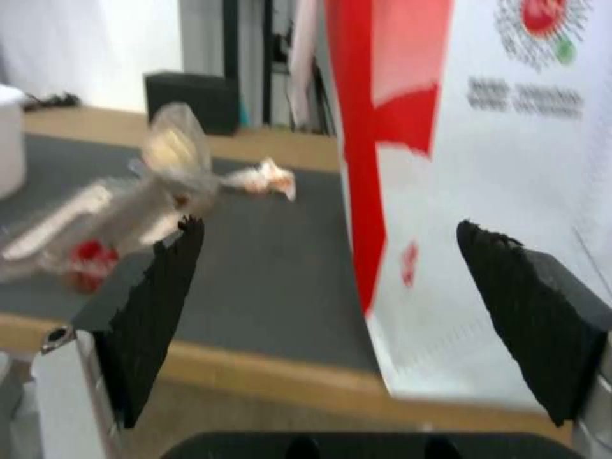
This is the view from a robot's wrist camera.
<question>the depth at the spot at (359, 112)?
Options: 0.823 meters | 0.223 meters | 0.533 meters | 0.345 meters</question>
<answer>0.223 meters</answer>
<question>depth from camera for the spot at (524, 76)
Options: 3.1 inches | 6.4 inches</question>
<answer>6.4 inches</answer>
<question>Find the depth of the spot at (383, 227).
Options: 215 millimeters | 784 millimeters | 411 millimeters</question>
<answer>215 millimeters</answer>
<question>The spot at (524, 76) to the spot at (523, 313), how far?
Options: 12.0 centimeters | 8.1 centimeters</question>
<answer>12.0 centimeters</answer>
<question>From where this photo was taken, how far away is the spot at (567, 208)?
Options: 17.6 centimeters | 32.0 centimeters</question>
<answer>17.6 centimeters</answer>
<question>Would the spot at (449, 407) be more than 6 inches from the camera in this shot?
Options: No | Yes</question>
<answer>Yes</answer>
